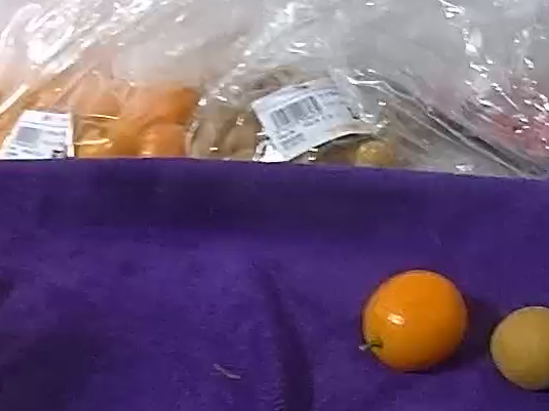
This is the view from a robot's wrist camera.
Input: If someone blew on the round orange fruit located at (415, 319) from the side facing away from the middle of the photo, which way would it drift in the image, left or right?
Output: left
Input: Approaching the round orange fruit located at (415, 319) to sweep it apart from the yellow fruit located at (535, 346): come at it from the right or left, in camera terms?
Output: right
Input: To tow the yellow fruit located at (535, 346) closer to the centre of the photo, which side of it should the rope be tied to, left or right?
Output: left
